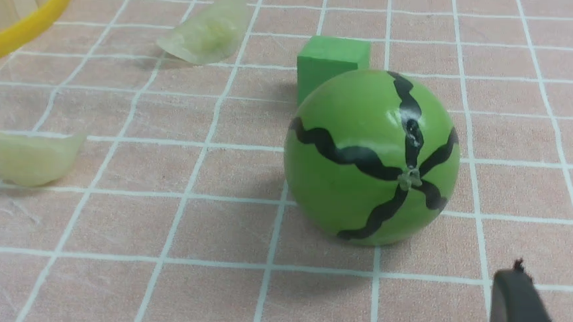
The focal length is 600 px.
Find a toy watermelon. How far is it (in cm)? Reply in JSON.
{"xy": [370, 148], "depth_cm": 22.3}
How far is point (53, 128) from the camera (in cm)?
33.6
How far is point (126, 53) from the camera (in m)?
0.391
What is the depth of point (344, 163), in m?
0.225
